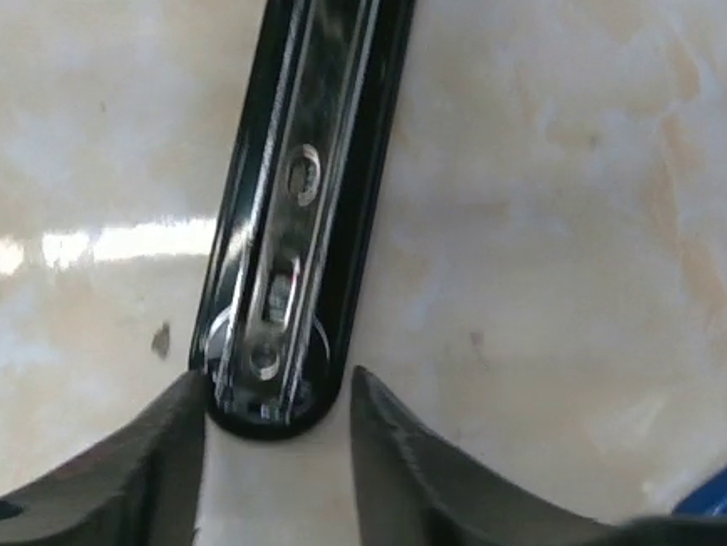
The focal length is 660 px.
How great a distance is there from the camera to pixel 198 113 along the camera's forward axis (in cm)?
15.5

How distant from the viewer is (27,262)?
153mm

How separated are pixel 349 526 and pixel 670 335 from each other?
91 mm

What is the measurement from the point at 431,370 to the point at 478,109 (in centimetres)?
6.3

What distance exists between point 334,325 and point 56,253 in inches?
2.75

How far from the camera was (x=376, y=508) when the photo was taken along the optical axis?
106mm

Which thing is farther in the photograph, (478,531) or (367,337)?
(367,337)

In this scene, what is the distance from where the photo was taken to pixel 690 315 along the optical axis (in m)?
0.165

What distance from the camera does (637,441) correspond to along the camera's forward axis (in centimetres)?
16.5

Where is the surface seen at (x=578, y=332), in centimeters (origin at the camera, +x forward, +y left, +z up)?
(16.3, -5.1, -1.4)

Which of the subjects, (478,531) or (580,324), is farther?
(580,324)

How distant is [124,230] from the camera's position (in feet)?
0.506

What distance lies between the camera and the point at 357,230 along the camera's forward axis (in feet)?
0.497

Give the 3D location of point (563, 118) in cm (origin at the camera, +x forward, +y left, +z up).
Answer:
(16.2, -4.7, 3.6)

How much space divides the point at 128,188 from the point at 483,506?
0.375 ft

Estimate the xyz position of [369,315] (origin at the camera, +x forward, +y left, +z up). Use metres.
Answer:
(0.159, -0.001, -0.010)

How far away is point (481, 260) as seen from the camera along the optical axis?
161mm

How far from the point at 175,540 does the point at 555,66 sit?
0.435ft

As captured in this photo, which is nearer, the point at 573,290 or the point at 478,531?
the point at 478,531

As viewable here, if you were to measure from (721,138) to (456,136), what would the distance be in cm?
6.2

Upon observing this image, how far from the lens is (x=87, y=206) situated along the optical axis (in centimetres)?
15.4
